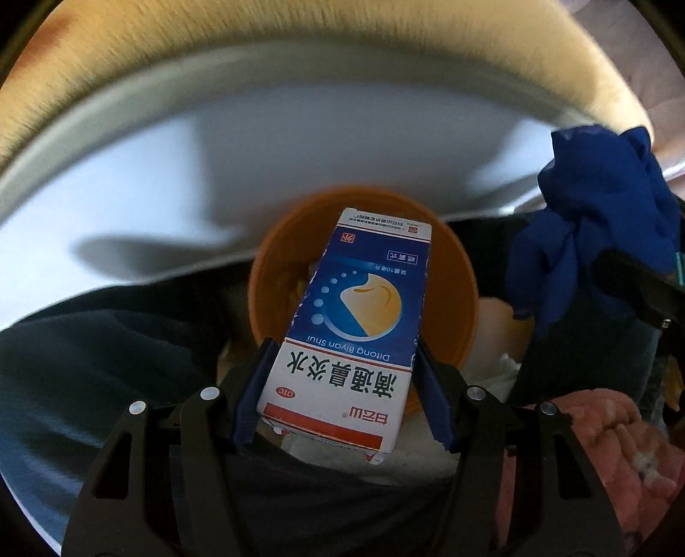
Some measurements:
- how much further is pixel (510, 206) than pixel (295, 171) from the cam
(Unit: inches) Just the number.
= 9.9
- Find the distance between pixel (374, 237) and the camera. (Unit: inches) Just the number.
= 5.0
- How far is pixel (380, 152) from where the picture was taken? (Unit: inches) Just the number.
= 8.3
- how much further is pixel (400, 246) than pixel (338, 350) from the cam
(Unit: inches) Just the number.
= 1.2
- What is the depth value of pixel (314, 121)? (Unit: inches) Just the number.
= 5.9
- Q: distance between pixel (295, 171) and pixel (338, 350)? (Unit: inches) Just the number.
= 6.6
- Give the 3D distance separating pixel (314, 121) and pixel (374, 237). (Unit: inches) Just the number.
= 3.7
